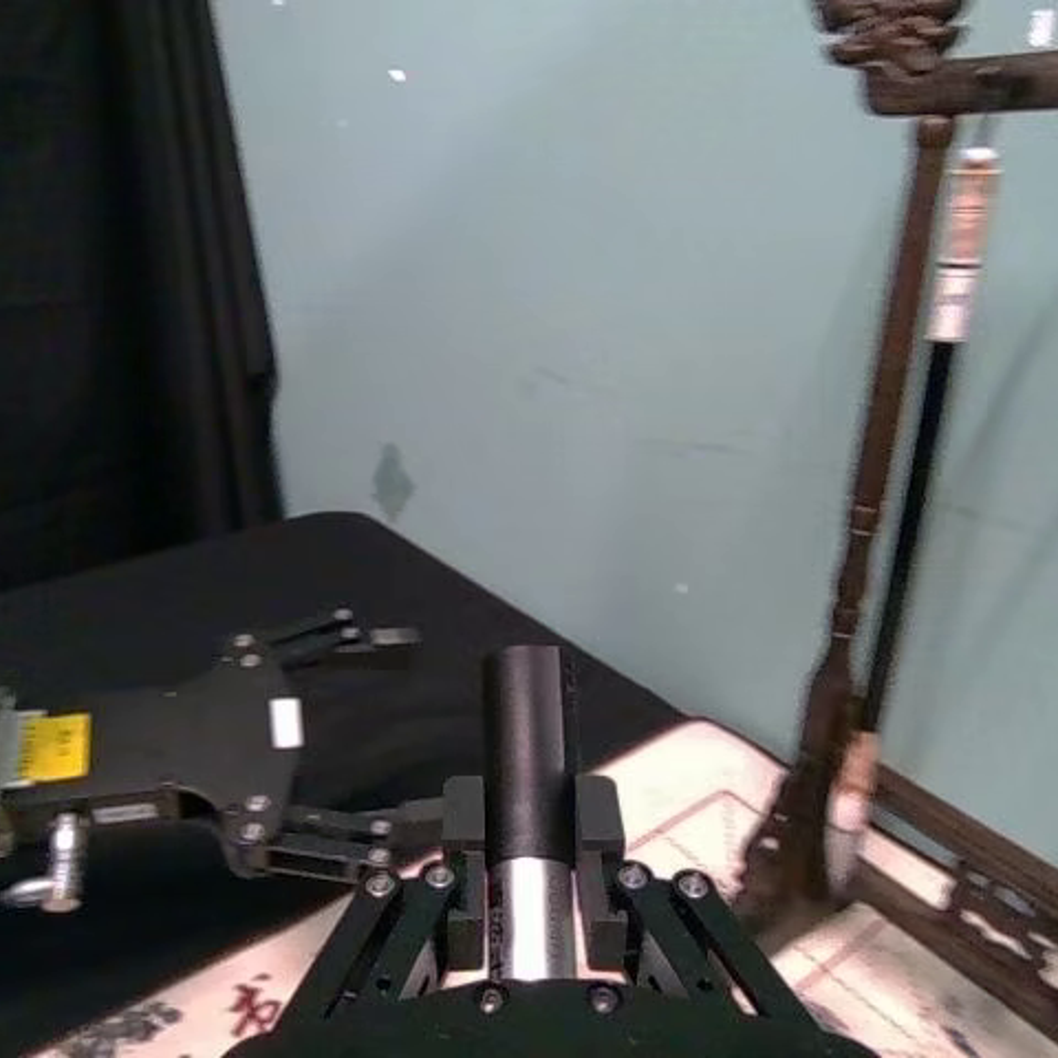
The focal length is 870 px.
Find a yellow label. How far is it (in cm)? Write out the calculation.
Pixel: (51, 748)
Opposite edges: (20, 748), (89, 748)
Span in pixels = 89 − 20 = 69 px
Physical span ≈ 2.1 cm
Depth = focal length × physical span / span in pixels = 870 × 2.1 / 69 = 26.5 cm
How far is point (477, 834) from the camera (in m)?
0.151
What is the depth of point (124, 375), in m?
0.849
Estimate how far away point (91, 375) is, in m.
0.830
